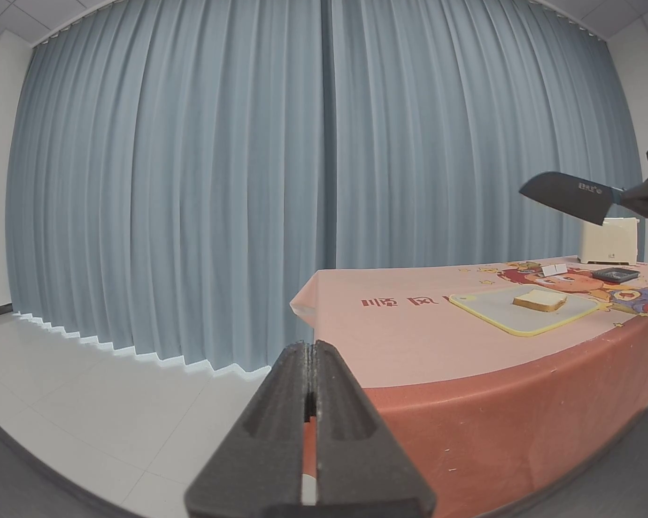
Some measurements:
what is distance of the spot at pixel (320, 118) to the camera
Use a full sentence.
Answer:
The range from the camera to the spot at pixel (320, 118) is 1119 mm.
nearer the camera? the spot at pixel (510, 286) or the spot at pixel (197, 261)
Use a full sentence.
Answer:
Of the spot at pixel (510, 286) and the spot at pixel (197, 261), the one in front from the camera's view is the spot at pixel (510, 286).
Using depth, how far is the spot at pixel (197, 261) from the spot at pixel (109, 138)? Use a full sentence.
Answer:
Measured point to point, the spot at pixel (197, 261) and the spot at pixel (109, 138) are 1043 mm apart.
What's the distance from my viewpoint to the spot at pixel (209, 152)? Use a full sentence.
Answer:
The spot at pixel (209, 152) sits 1145 mm from the camera.
Determine the distance from the spot at pixel (209, 152) to the spot at pixel (300, 54). Use a full sentence.
Answer:
A straight line from the spot at pixel (209, 152) to the spot at pixel (300, 54) would be 767 mm long.
